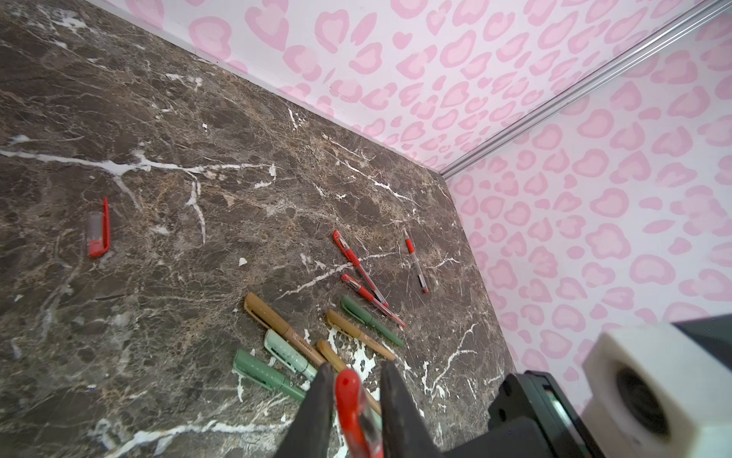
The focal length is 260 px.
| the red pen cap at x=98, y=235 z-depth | 213 mm |
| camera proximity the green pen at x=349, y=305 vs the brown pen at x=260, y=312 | the brown pen |
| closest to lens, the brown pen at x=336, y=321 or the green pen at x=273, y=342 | the green pen |
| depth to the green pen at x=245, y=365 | 249 mm |
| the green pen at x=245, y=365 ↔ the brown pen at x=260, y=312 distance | 49 mm |
